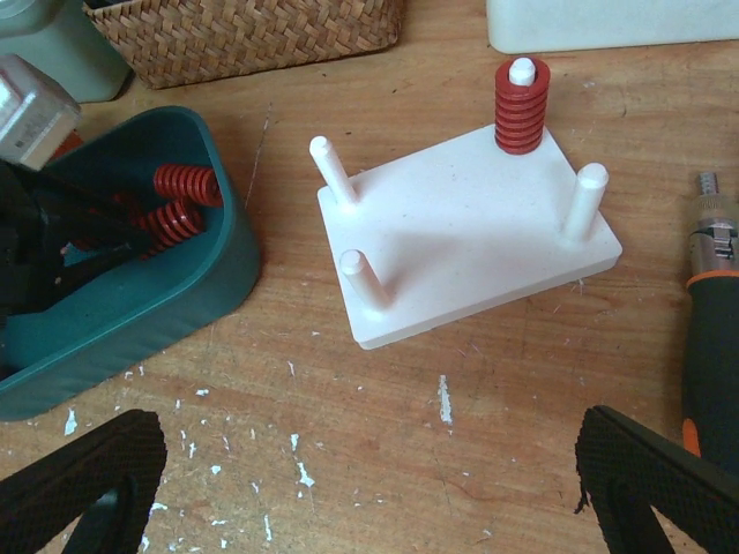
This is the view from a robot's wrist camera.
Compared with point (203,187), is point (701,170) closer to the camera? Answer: Yes.
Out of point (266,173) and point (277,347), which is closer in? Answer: point (277,347)
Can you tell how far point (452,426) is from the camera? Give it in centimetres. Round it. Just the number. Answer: 24
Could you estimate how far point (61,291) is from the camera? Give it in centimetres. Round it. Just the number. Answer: 26
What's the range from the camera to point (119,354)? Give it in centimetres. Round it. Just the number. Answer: 28
